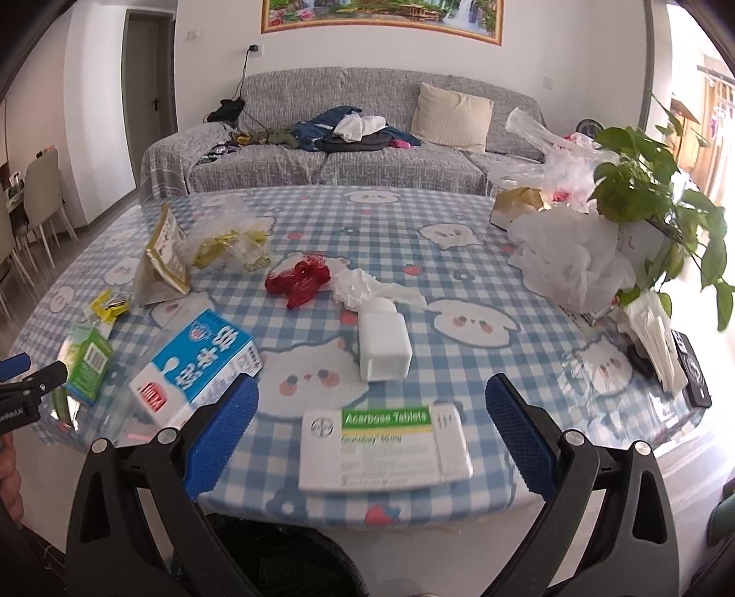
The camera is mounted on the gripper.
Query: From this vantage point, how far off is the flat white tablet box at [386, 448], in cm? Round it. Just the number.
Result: 17
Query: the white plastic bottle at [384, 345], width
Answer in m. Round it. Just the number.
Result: 0.04
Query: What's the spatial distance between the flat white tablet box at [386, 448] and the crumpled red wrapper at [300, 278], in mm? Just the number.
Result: 204
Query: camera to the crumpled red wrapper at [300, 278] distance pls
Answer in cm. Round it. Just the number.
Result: 31
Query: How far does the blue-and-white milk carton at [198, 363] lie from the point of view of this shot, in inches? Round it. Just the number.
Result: 7
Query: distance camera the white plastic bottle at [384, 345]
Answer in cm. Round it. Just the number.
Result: 22
